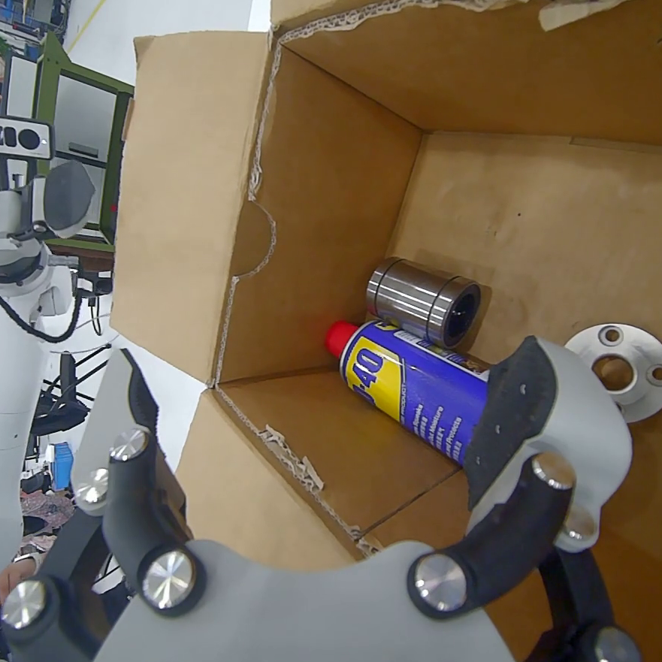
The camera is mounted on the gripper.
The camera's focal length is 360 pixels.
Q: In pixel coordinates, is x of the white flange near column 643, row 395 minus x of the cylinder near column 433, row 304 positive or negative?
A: positive
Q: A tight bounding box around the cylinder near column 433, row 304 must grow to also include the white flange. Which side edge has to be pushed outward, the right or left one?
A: right
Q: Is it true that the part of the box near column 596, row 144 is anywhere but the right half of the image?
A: no
